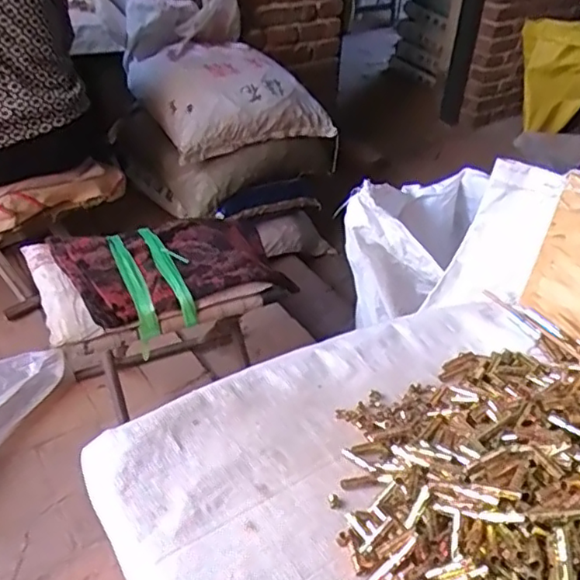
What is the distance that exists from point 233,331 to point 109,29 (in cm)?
133.4

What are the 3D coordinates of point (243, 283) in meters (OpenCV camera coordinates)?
(-0.076, -0.010, 1.009)

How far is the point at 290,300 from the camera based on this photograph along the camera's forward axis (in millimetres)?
1939

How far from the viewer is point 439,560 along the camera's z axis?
0.49 m

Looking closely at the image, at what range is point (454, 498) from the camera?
0.54 meters

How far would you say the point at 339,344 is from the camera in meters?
0.75

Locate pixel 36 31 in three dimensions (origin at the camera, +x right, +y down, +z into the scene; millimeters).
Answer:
(-572, -582, 1383)

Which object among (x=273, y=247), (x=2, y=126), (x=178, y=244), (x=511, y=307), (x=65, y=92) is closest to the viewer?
(x=511, y=307)

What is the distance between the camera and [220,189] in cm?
167.9

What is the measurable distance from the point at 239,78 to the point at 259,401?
1.28 m

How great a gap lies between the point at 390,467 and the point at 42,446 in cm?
77.1

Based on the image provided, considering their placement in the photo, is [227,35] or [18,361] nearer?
[18,361]

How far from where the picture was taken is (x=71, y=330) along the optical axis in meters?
0.91

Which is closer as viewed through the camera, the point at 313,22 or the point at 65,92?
the point at 65,92

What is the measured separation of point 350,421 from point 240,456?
0.12 meters

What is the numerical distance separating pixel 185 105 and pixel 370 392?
1224 millimetres

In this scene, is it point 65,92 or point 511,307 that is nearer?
point 511,307

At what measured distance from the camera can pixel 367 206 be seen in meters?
0.92

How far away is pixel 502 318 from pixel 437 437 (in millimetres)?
256

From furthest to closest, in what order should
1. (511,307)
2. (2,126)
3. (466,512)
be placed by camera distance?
(2,126)
(511,307)
(466,512)

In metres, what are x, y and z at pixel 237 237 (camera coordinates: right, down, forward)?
(-0.102, -0.103, 1.203)

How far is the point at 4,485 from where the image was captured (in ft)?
3.48

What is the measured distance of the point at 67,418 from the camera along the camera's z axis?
3.849 feet
